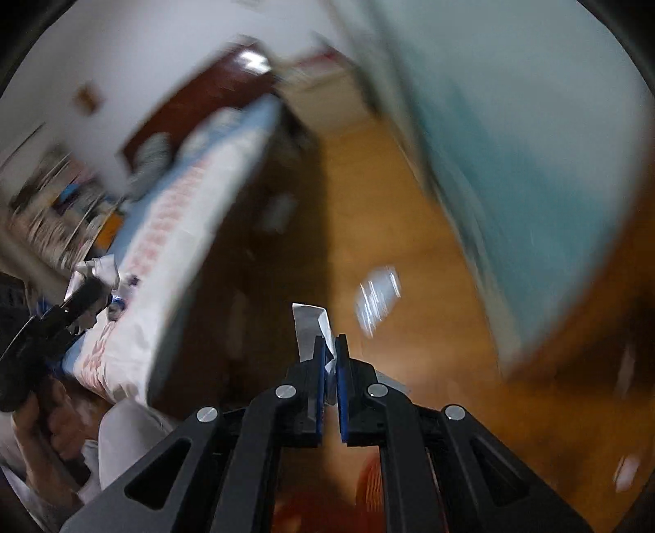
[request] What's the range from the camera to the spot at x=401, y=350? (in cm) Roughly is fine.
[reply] Roughly 70 cm.
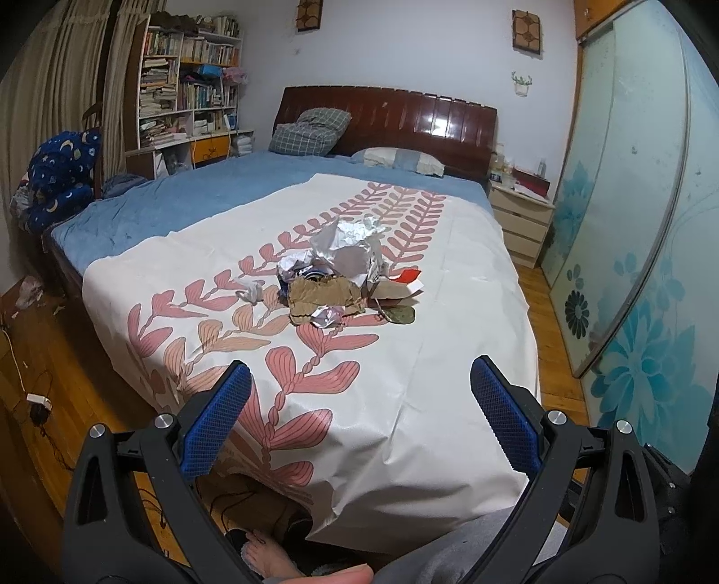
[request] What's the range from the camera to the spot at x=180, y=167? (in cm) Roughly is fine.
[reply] Roughly 175 cm.
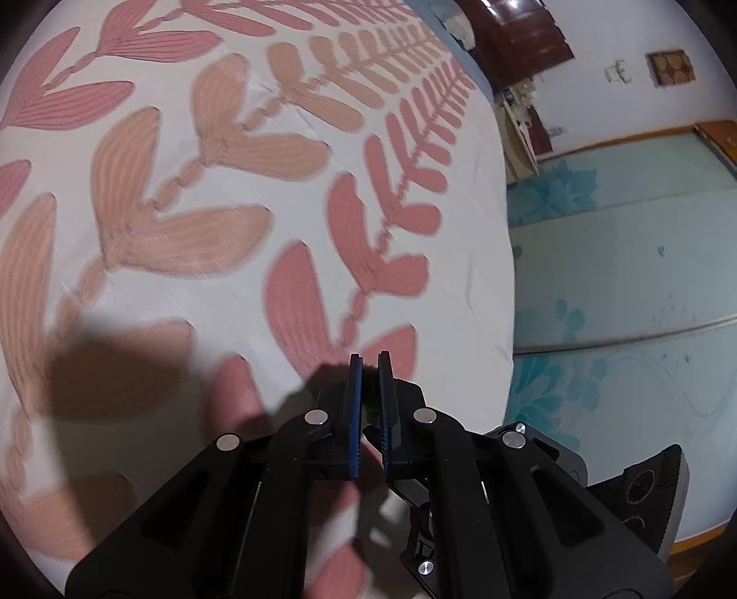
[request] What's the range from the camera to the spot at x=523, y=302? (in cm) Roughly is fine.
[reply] Roughly 109 cm.
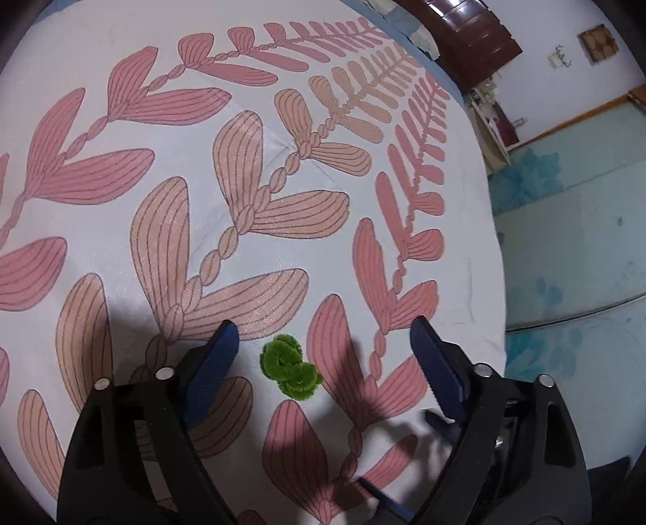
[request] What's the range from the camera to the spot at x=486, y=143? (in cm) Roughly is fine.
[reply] Roughly 121 cm.
